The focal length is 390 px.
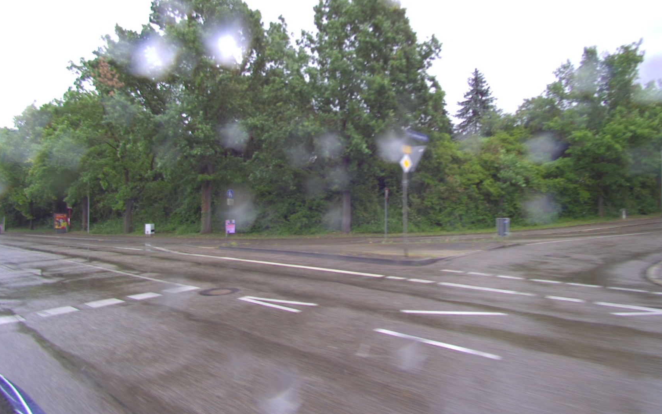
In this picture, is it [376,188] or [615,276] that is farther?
[376,188]

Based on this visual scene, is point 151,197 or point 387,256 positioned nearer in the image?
point 387,256

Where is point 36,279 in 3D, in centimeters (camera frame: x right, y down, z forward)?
(-768, 183, 1024)

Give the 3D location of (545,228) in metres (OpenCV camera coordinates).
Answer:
(14.76, 1.44, 26.79)

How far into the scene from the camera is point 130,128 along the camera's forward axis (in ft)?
84.0

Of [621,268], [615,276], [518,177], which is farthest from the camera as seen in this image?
[518,177]

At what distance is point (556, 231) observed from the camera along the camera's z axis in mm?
25792

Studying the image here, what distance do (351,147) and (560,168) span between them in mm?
17887

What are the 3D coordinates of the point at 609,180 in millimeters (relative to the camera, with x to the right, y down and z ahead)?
(20980, -1924, 29262)

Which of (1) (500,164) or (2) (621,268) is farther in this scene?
(1) (500,164)

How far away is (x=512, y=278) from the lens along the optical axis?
29.1 ft

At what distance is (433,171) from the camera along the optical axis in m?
29.7

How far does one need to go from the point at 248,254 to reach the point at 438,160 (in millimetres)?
18340

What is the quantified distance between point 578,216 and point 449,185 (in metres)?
12.0

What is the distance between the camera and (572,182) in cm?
3150

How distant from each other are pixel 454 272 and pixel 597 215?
1135 inches

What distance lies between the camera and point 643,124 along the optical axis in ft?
90.0

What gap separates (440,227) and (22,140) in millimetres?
47387

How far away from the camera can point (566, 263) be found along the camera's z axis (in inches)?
443

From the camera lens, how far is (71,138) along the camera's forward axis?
1163 inches

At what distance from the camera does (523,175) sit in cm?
2668

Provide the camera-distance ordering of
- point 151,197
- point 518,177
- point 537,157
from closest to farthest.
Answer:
point 518,177 → point 537,157 → point 151,197

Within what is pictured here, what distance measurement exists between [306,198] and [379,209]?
551cm
